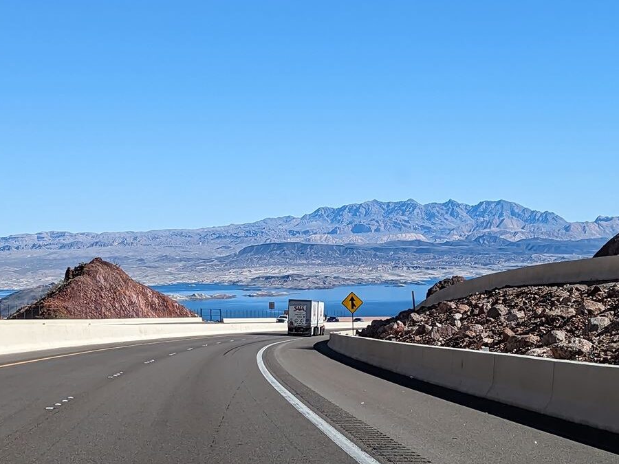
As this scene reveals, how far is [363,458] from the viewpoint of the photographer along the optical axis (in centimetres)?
1042

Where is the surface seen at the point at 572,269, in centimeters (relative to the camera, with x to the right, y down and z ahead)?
(905, 130, 3194)

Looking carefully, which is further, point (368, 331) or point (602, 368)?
point (368, 331)

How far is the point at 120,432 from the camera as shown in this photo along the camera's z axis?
489 inches

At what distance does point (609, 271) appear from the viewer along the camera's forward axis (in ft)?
97.9

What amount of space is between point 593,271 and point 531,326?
5735mm

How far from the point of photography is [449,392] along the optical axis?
18329mm

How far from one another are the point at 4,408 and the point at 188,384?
6.12 m

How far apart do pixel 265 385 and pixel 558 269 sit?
53.4 feet

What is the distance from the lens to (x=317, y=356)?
35.9 meters

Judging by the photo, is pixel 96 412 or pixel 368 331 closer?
pixel 96 412

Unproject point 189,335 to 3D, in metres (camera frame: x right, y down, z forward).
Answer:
(-9.14, 7.91, 70.51)

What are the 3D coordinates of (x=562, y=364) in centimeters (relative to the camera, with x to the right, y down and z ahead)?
(375, 197, 1378)

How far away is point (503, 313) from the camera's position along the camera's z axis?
2969cm

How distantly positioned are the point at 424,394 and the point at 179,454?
27.8 ft

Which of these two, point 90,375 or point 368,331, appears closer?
point 90,375

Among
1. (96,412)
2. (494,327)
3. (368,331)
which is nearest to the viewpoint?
(96,412)

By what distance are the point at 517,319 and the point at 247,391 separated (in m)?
12.2

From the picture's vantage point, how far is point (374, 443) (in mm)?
11614

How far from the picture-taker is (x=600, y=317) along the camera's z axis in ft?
76.2

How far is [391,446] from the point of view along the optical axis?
1136cm

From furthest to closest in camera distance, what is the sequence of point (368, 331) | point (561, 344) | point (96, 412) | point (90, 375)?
point (368, 331) → point (90, 375) → point (561, 344) → point (96, 412)

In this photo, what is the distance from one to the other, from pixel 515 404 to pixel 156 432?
624cm
